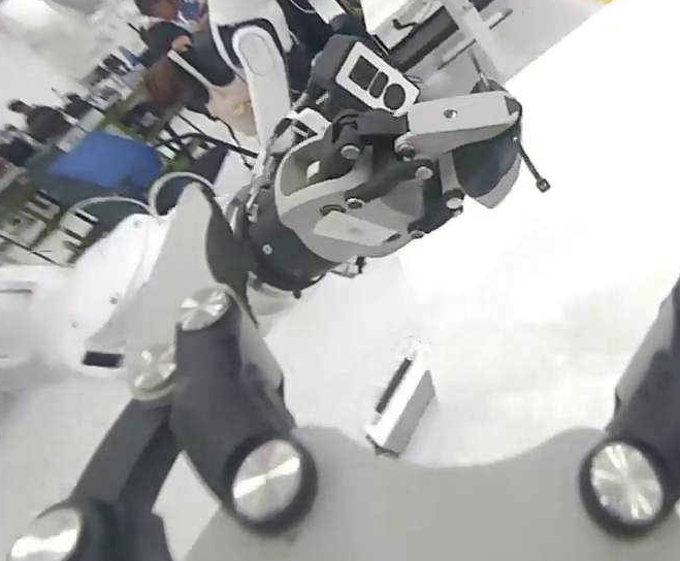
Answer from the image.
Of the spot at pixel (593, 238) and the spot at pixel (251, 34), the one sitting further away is the spot at pixel (251, 34).
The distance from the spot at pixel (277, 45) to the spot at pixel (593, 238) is 1.53 meters.
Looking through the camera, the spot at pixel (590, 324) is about 0.31 meters away.
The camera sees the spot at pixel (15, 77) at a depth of 5.05 meters.
